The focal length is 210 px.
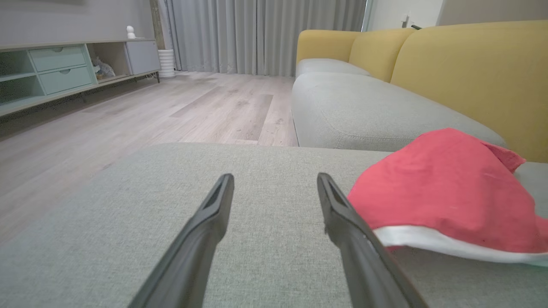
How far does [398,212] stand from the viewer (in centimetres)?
17.4

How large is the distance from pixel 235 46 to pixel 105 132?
254.3 centimetres

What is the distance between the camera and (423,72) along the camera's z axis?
1077 millimetres

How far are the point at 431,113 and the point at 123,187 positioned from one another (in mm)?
837

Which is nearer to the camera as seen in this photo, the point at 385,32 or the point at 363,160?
the point at 363,160

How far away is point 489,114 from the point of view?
2.247 feet

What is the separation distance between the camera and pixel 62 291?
0.501 feet

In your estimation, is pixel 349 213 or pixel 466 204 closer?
pixel 349 213

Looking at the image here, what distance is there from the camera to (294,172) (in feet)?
0.977

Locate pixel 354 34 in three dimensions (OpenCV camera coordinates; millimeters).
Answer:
(922, -1473, 2351)

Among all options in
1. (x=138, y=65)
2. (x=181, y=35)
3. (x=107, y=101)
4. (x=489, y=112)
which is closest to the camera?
(x=489, y=112)

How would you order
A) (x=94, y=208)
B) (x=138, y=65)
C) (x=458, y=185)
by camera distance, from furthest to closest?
(x=138, y=65)
(x=94, y=208)
(x=458, y=185)

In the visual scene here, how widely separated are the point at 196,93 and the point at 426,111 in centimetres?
203.2

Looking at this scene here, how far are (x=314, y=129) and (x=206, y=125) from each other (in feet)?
3.077

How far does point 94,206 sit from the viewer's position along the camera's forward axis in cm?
23.6

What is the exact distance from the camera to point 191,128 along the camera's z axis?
1367 millimetres

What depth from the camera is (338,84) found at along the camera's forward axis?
99.2cm

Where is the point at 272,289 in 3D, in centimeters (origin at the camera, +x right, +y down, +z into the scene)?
(-0.1, 9.5, 15.6)

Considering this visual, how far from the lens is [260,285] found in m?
0.158

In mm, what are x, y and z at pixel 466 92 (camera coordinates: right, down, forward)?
(758, -279, 792)

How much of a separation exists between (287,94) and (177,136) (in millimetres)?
1404

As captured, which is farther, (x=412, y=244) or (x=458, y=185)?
(x=458, y=185)

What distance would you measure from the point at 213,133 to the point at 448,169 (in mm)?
1251
